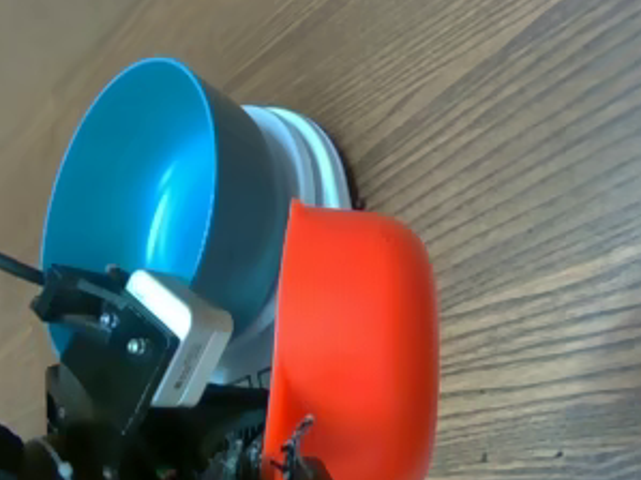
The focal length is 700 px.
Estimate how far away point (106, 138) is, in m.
0.41
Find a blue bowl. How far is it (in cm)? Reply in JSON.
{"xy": [170, 198], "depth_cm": 42.8}
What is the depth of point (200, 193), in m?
0.41
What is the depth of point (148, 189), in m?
0.43
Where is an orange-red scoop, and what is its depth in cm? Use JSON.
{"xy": [356, 343], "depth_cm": 11.0}
